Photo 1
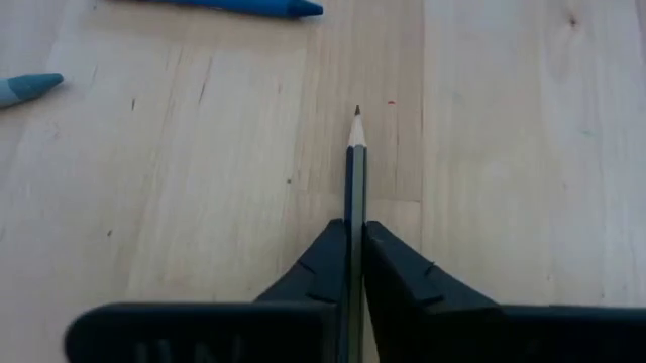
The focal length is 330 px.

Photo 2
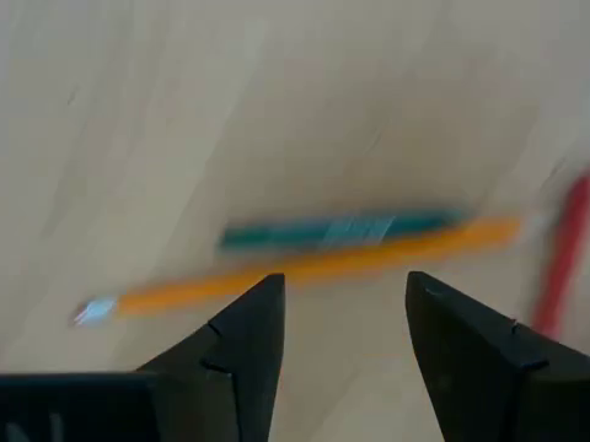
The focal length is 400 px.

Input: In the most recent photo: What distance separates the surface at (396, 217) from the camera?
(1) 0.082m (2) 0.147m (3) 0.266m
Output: 2
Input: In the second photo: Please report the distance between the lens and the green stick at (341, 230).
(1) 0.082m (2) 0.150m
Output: 2
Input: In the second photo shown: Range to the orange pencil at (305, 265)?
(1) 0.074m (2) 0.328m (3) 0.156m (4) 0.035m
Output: 3
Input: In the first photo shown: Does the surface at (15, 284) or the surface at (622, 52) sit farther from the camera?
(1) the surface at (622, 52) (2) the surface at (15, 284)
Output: 1
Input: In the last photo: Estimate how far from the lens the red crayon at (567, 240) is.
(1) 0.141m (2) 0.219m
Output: 1
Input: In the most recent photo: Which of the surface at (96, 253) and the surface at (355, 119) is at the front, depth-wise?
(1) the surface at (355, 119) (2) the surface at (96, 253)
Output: 1
